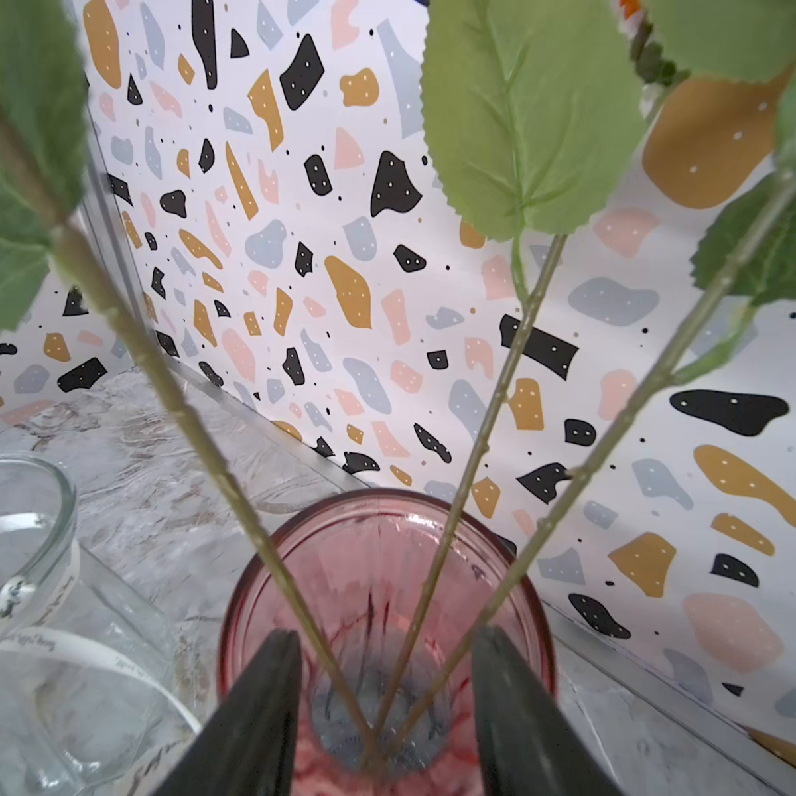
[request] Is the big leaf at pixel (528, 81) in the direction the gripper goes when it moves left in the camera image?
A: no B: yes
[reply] A
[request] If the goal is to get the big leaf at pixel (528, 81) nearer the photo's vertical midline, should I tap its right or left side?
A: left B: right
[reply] B
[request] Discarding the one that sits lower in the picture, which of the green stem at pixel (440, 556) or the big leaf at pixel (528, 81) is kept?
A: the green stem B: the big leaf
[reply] B
